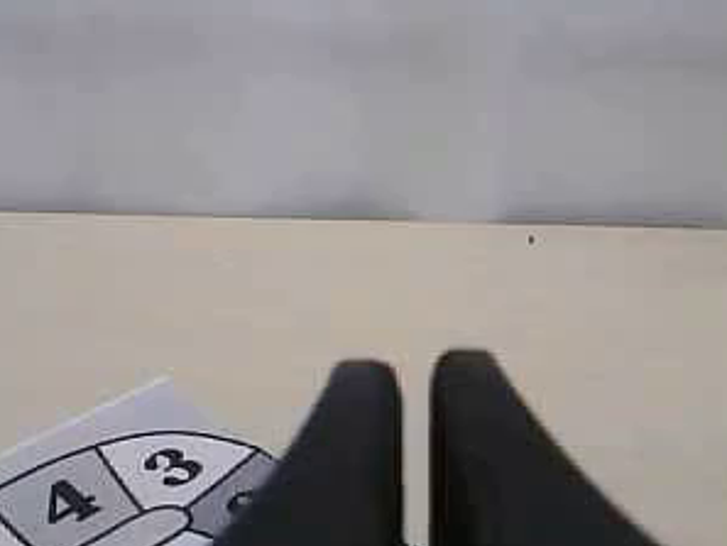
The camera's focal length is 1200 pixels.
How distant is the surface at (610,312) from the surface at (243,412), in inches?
8.5 in
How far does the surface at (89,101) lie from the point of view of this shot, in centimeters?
70.0 cm
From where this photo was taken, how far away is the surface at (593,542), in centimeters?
8.2 cm
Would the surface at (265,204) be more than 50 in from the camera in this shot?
no
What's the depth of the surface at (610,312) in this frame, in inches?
25.4 in
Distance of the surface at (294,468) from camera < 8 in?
yes
